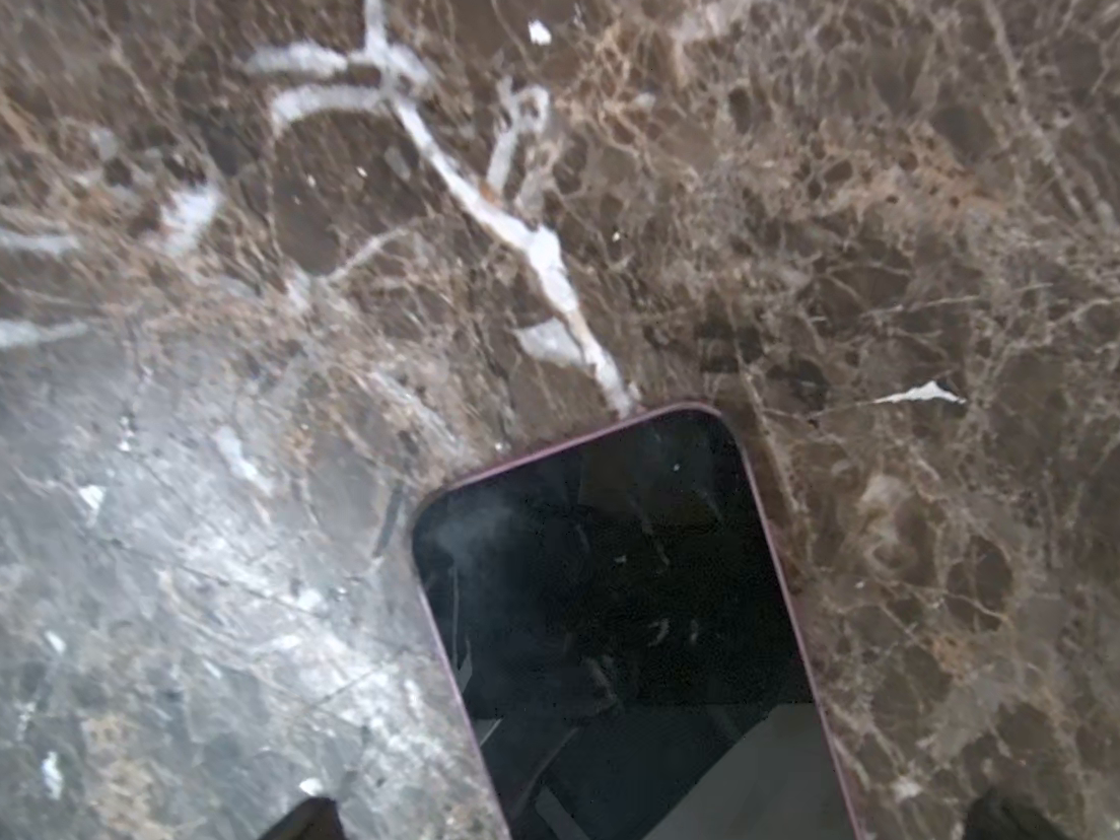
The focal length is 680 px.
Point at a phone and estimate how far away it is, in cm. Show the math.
Position in the image: (593, 559)
Opposite edges: (504, 813), (820, 718)
Apparent span = √((820 - 504)² + (813 - 718)²) = 330 px
True span ≈ 7.3 cm
Depth = focal length · true span / apparent span = 680 · 7.3 / 330 = 15.0 cm
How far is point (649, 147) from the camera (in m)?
0.13
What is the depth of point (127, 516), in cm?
14.2
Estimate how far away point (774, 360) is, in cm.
14.0
